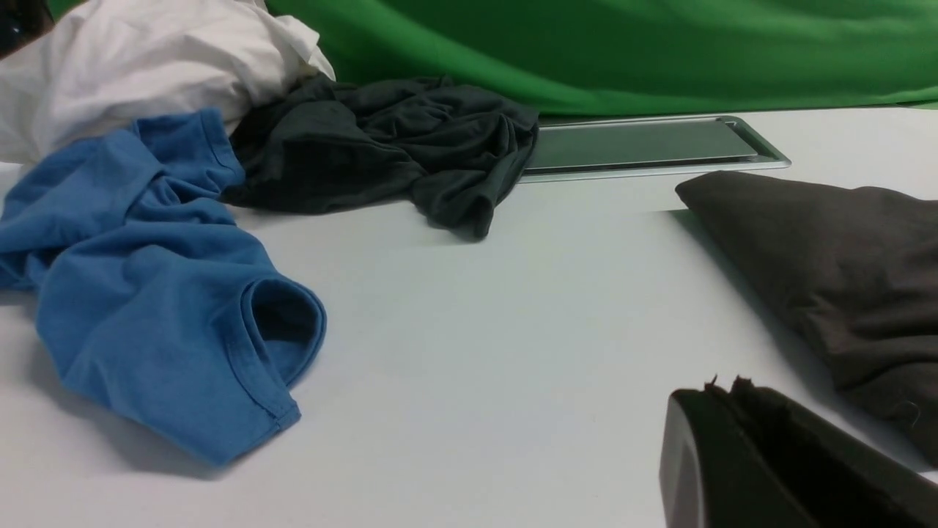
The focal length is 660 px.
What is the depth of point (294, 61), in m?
0.546
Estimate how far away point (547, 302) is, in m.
0.412
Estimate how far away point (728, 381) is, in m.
0.346
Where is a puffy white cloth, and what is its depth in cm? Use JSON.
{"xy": [139, 67], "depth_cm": 49.4}
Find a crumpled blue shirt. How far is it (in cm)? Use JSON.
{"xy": [162, 293], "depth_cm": 33.8}
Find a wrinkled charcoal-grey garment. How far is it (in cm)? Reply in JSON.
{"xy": [388, 147], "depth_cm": 52.3}
